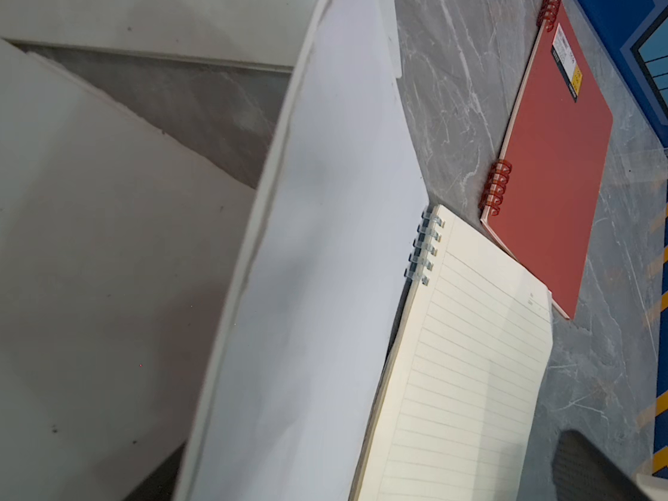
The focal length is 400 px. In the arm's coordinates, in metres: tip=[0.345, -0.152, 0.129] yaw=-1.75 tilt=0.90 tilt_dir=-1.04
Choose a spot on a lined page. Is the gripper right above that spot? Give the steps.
Lined page: pixel (435, 494)
Where the gripper would land: (212, 363)
Offset right in the picture ≈ 0.147 m
Offset up in the picture ≈ -0.106 m
Picture right, in the arm's axes = (cos(yaw), sin(yaw)) = (cos(-1.75), sin(-1.75)) = (-0.178, -0.984)
Picture up, in the arm's axes = (-sin(yaw), cos(yaw)) = (0.984, -0.178)
Move = offset right × picture right + offset up × picture up = 0.147 × (-0.178, -0.984) + (-0.106) × (0.984, -0.178) = (-0.130, -0.126) m
New position = tip + move = (0.345, -0.152) + (-0.130, -0.126) = (0.215, -0.278) m
Length of the move = √((-0.130)² + (-0.126)²) = 0.181 m
Lined up (within 0.02 m)? 0.181 ≥ 0.02, so no
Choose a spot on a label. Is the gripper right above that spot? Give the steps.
Label: pixel (563, 54)
Where the gripper would land: (212, 363)
Offset right in the picture ≈ 0.349 m
Offset up in the picture ≈ 0.240 m
Picture right, in the arm's axes = (cos(yaw), sin(yaw)) = (cos(-1.75), sin(-1.75)) = (-0.178, -0.984)
Picture up, in the arm's axes = (-sin(yaw), cos(yaw)) = (0.984, -0.178)
Move = offset right × picture right + offset up × picture up = 0.349 × (-0.178, -0.984) + 0.240 × (0.984, -0.178) = (0.174, -0.386) m
New position = tip + move = (0.345, -0.152) + (0.174, -0.386) = (0.519, -0.538) m
Length of the move = √(0.174² + (-0.386)²) = 0.423 m
Lined up (within 0.02 m)? 0.423 ≥ 0.02, so no
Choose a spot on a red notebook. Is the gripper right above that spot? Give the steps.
Red notebook: pixel (539, 198)
Where the gripper would land: (212, 363)
Offset right in the picture ≈ 0.293 m
Offset up in the picture ≈ 0.093 m
Picture right, in the arm's axes = (cos(yaw), sin(yaw)) = (cos(-1.75), sin(-1.75)) = (-0.178, -0.984)
Picture up, in the arm's axes = (-sin(yaw), cos(yaw)) = (0.984, -0.178)
Move = offset right × picture right + offset up × picture up = 0.293 × (-0.178, -0.984) + 0.093 × (0.984, -0.178) = (0.039, -0.305) m
New position = tip + move = (0.345, -0.152) + (0.039, -0.305) = (0.384, -0.457) m
Length of the move = √(0.039² + (-0.305)²) = 0.307 m
Lined up (within 0.02 m)? 0.307 ≥ 0.02, so no
